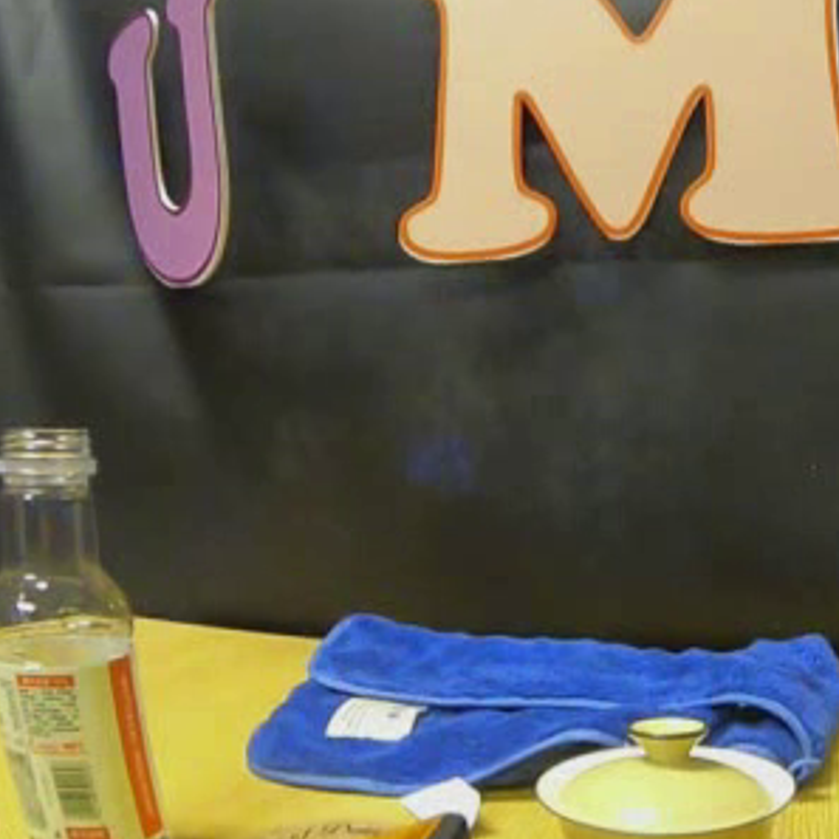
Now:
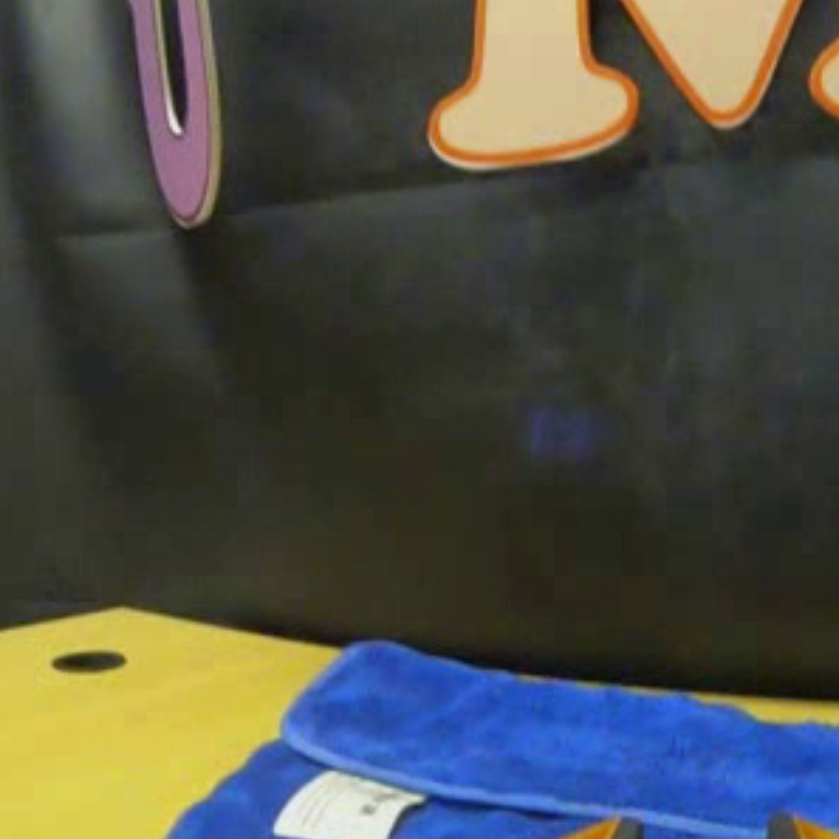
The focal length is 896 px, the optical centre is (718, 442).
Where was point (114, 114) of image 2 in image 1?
[94, 178]
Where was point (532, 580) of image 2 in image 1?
[468, 570]
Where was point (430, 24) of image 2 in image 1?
[390, 136]
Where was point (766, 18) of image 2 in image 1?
[651, 155]
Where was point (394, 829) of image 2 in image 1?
[413, 725]
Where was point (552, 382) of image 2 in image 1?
[486, 422]
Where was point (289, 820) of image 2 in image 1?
[336, 727]
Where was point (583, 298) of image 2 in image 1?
[510, 360]
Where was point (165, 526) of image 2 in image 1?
[150, 536]
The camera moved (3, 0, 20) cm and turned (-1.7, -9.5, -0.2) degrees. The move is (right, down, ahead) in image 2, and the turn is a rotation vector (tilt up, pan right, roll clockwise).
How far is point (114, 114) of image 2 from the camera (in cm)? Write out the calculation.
Same point in image 1: (94, 178)
Lens distortion: too large to triangulate
Depth ~ 61.8 cm
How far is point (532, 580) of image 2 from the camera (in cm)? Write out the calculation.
Same point in image 1: (468, 570)
Lens distortion: too large to triangulate
Depth ~ 55.6 cm
